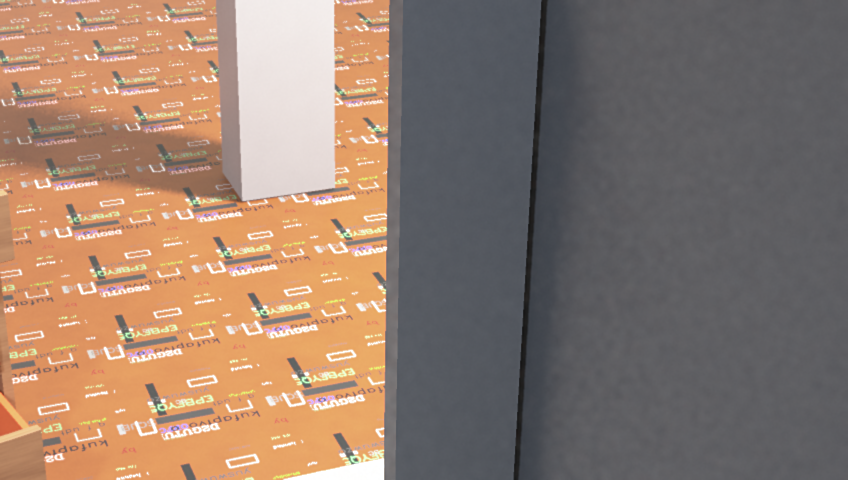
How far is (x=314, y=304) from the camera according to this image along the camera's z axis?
2443 millimetres

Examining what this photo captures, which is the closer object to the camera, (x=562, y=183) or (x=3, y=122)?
(x=562, y=183)

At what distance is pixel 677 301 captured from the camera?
0.179 m

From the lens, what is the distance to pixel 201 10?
373.8 cm

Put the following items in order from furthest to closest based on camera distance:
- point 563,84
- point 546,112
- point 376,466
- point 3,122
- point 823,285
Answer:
point 3,122 → point 376,466 → point 546,112 → point 563,84 → point 823,285

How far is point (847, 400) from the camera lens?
0.121 m

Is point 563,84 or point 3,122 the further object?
point 3,122

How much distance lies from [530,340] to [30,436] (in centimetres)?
155.2

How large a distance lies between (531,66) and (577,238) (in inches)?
1.84

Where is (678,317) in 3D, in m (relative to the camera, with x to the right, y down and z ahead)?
(0.030, 0.009, 0.178)

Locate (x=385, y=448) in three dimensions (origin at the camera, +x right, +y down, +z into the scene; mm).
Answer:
(-9, 51, 375)

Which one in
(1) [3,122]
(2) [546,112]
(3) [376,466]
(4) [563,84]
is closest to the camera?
(4) [563,84]

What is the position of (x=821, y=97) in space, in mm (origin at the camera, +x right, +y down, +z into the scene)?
(33, -12, 127)

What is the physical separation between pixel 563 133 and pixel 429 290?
0.178 ft

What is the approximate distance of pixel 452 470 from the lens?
32.3 cm

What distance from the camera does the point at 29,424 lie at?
2.122 metres

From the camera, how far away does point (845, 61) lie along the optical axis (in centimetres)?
12.1

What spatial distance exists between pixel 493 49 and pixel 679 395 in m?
0.117

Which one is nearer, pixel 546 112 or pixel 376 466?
pixel 546 112

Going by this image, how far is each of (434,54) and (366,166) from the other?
8.700 feet

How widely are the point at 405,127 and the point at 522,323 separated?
56 millimetres

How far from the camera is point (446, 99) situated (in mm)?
285

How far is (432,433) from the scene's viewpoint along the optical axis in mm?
318
